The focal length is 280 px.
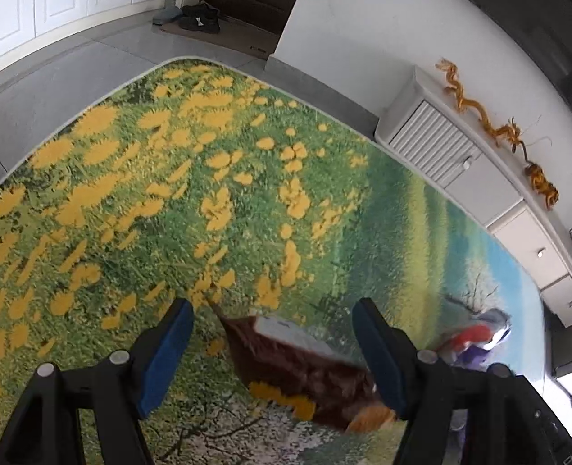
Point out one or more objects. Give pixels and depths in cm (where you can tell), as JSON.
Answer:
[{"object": "brown snack bag", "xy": [300, 370]}, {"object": "flower rug", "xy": [142, 194], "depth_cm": 14.9}]

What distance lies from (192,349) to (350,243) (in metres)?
0.121

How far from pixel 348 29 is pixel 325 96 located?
35.3cm

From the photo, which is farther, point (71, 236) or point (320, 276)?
point (320, 276)

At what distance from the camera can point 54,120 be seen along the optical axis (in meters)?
0.676

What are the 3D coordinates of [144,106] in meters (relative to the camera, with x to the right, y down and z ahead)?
(-0.114, -0.103, 0.186)

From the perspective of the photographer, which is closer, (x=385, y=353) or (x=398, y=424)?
(x=385, y=353)

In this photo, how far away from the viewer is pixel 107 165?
0.149m

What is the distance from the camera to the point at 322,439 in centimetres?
11.4

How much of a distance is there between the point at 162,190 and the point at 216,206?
1.39 inches

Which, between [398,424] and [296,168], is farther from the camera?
[296,168]

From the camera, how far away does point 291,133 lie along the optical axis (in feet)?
0.745

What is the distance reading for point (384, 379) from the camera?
7.4 centimetres

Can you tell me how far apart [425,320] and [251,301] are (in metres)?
0.130

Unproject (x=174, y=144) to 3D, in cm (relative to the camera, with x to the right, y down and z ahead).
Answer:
(-7.8, -6.2, 17.7)

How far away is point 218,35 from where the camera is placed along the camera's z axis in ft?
4.282

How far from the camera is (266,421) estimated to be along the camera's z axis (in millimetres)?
112

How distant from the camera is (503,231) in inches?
37.16
